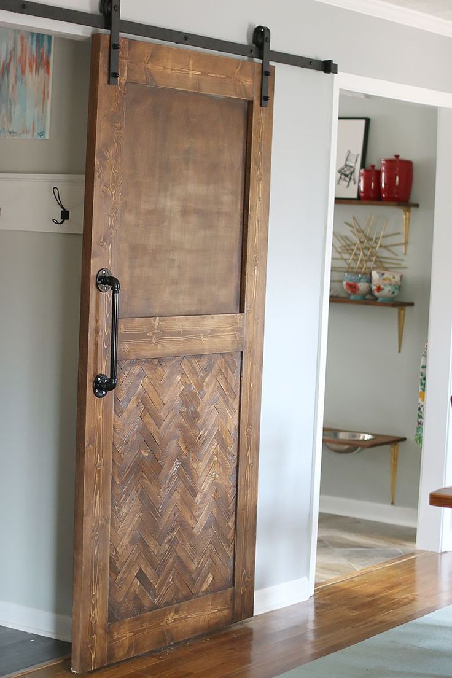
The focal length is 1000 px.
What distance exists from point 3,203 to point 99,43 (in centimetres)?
75

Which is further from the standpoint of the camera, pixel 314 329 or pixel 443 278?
pixel 443 278

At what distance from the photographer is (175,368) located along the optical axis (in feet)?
12.3

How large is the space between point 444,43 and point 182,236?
2106 mm

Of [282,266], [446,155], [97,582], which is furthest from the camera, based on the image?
[446,155]

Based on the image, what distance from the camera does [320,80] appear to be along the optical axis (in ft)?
14.1

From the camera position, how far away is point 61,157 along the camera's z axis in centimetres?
371

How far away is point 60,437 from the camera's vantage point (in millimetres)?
3727

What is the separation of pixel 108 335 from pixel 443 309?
2.39m

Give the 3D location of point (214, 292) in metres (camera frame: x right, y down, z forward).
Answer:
(-0.05, -0.18, 3.89)

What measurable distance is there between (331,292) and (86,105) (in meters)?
2.80

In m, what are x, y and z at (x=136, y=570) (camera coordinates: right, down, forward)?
(-0.33, 0.85, 3.68)

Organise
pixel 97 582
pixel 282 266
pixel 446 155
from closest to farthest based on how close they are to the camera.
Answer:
pixel 97 582, pixel 282 266, pixel 446 155

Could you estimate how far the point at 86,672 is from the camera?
3.48 metres

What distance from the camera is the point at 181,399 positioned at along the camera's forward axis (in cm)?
378

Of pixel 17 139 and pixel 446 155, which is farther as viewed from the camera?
pixel 446 155

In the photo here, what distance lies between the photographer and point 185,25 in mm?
3723

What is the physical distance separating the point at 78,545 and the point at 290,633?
1.02 metres

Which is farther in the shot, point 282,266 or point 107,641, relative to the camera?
point 282,266

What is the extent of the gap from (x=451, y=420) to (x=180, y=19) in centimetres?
264

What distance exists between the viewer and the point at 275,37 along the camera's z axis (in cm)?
407

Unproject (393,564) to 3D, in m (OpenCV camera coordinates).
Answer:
(0.85, 1.14, 5.03)

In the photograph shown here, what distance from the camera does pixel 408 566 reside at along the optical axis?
5.00 m
